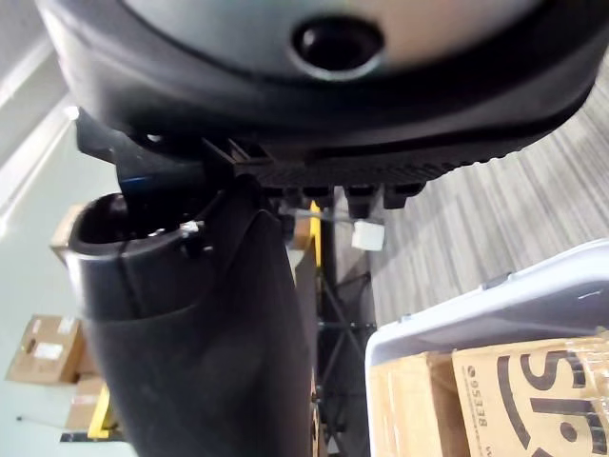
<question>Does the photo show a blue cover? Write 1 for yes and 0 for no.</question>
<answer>0</answer>
<question>Which has the larger depth value, the printed box at x=534, y=395 or point x=406, y=157? Answer in a sentence. It may not be in the frame, in which case answer "missing".</question>
<answer>The printed box at x=534, y=395 is the farther one.</answer>
